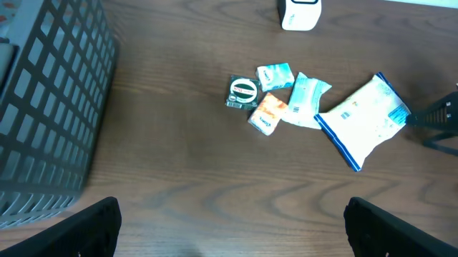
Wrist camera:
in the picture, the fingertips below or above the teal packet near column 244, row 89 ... Below.
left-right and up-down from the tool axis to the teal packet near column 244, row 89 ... 0.027 m right, 0.067 m down.
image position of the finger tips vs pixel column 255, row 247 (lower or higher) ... Higher.
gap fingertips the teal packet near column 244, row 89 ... 0.404 m.
